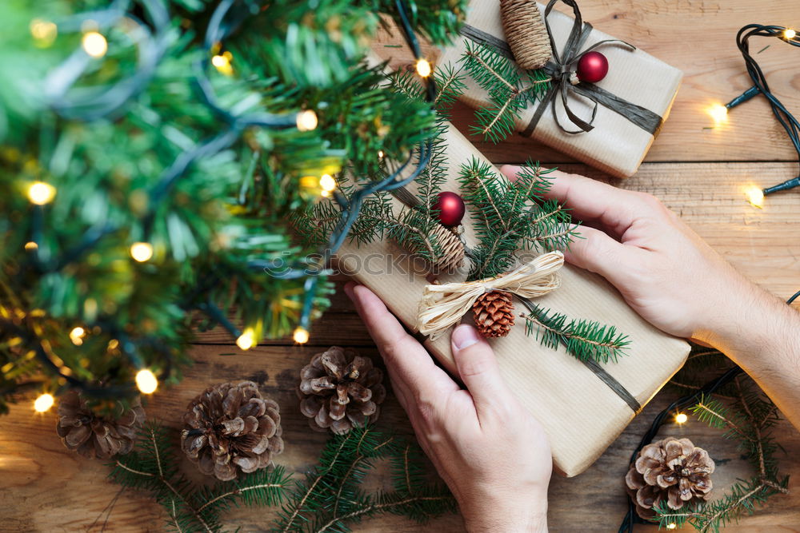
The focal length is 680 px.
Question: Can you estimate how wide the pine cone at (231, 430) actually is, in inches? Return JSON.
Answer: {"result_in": 3}

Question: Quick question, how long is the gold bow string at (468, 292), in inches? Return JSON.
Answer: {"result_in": 4}

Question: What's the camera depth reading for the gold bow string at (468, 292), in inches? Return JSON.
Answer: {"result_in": 16}

